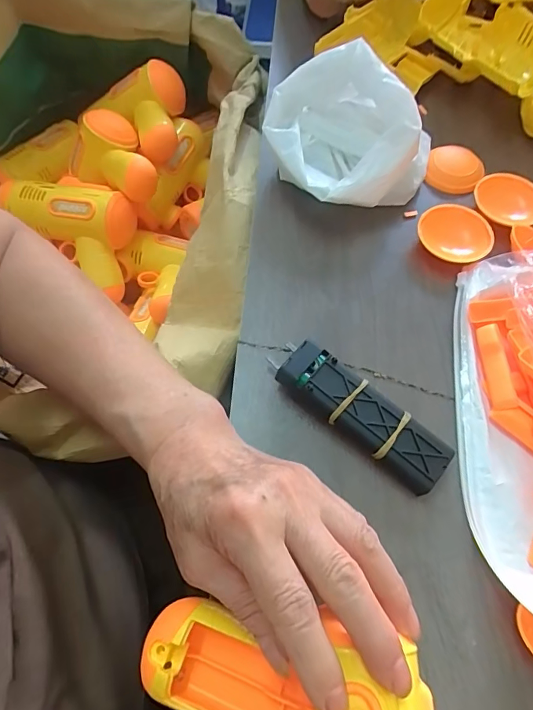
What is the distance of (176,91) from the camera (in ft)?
1.646

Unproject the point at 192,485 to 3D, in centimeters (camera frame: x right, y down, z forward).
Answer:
(-3.3, 5.9, 19.9)

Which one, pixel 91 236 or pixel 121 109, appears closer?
pixel 91 236

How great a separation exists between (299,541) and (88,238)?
0.393 meters

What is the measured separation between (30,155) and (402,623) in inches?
23.17

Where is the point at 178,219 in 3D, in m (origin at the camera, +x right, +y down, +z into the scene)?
(-0.106, -0.164, 0.531)

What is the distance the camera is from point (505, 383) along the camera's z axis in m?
0.276

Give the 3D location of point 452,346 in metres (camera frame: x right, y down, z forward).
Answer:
(0.126, -0.006, 0.299)

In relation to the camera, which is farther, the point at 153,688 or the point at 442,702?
the point at 442,702

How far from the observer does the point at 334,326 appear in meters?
0.307

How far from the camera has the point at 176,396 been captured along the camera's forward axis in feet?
0.796

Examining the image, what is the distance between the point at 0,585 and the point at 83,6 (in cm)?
52.0

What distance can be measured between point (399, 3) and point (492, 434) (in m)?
0.429

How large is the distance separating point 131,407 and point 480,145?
0.389m

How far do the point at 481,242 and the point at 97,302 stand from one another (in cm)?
27.7

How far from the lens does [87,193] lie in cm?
44.5

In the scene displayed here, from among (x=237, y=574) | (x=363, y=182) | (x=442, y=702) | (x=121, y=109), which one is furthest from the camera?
(x=121, y=109)

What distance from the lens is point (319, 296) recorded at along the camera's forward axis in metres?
0.319

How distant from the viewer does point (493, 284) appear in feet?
1.013

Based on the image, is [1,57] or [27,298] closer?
[27,298]

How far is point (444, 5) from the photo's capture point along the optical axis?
0.416 metres

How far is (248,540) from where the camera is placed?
0.172m

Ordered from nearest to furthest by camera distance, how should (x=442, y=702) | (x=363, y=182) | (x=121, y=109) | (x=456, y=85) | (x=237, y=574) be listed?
(x=237, y=574) < (x=442, y=702) < (x=363, y=182) < (x=456, y=85) < (x=121, y=109)
